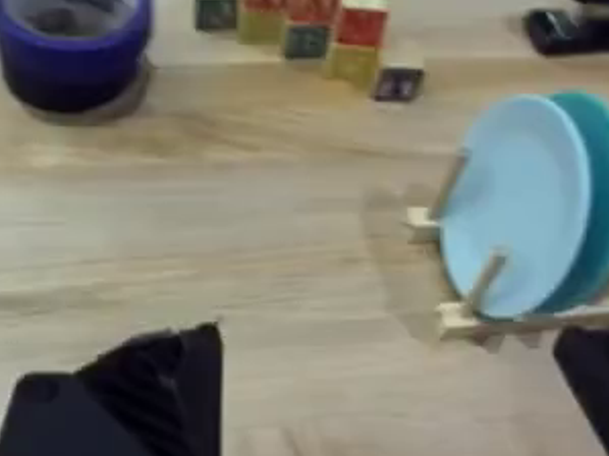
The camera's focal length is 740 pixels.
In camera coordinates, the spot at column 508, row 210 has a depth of 40.5 cm.
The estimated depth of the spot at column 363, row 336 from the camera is 41.8 cm.
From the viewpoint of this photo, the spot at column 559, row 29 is 59.2 cm away.
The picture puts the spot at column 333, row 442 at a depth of 37.6 cm.
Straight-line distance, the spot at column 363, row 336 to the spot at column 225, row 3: 26.6 cm.
